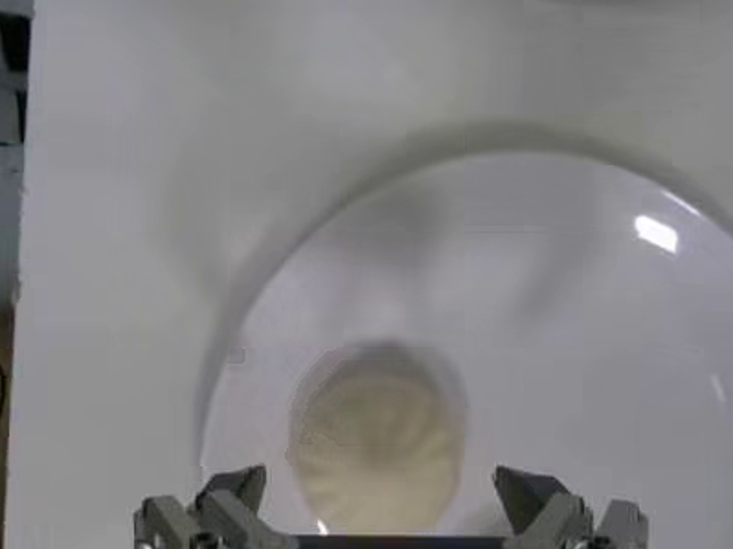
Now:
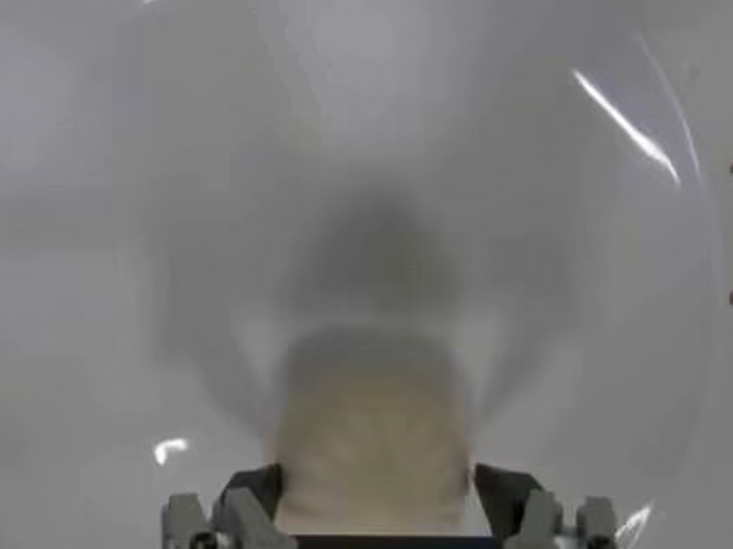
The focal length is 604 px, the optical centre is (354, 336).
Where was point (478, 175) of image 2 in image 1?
[631, 376]
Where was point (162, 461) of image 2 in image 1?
out of view
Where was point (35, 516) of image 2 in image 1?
out of view
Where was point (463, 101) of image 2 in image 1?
[622, 321]
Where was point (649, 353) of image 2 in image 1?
out of view
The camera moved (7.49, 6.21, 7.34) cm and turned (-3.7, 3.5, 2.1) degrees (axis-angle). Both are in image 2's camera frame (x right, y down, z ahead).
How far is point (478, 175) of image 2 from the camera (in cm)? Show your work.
In image 1: (631, 376)
Lens distortion: small
Without the rotation = (631, 376) rotated by (3.7, -3.5, -2.1) degrees = (588, 327)
Disparity in y = 327 − 175 = 152 px
Pixels from centre = 327 − 336 = -9 px
Depth = (focal length × move down − pixels from centre × move ahead) ÷ disparity = (604 × 6.21 − (-9) × 7.34) ÷ 152 = (3750.84 − (-66.06)) ÷ 152 = 3816.9 ÷ 152 = 25.1 cm
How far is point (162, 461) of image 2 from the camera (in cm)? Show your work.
In image 1: out of view, so can't triangulate
Estimated depth ≈ 23.6 cm
